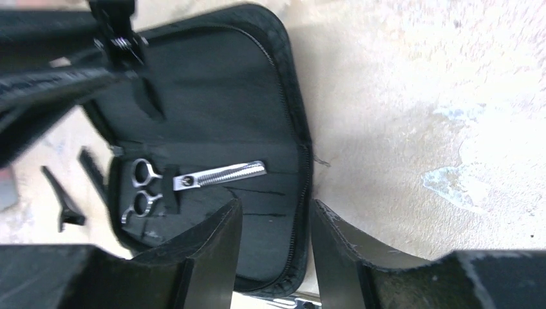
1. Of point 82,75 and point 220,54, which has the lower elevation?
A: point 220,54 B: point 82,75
A: point 220,54
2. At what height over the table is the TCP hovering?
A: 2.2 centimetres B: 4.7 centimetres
B: 4.7 centimetres
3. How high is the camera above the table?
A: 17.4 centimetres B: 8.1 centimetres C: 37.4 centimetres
A: 17.4 centimetres
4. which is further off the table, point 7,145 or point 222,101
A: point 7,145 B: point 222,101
A: point 7,145
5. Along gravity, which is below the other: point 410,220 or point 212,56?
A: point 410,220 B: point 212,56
A: point 410,220
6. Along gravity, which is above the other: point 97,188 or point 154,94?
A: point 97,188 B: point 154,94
B: point 154,94
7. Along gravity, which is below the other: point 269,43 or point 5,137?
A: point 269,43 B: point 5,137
A: point 269,43
